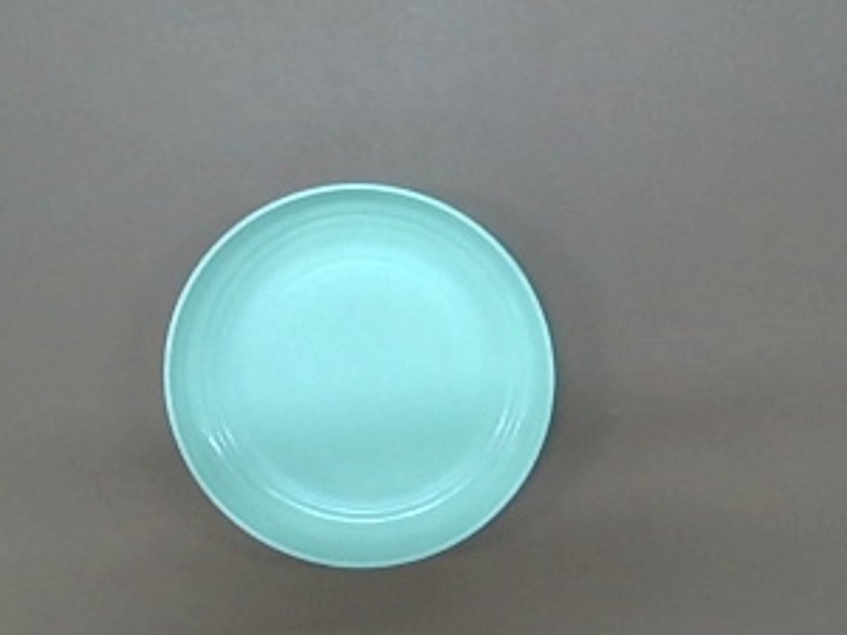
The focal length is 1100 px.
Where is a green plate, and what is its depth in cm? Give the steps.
Pixel: (362, 348)
Endpoints: (165, 375), (551, 375)
Span in the image = 551 − 165 = 386 px
Physical span ≈ 19.6 cm
Depth = focal length × physical span / span in the image = 1100 × 19.6 / 386 = 55.9 cm
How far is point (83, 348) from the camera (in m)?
0.577
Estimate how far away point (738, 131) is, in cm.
56.2
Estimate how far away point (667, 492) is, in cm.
58.4
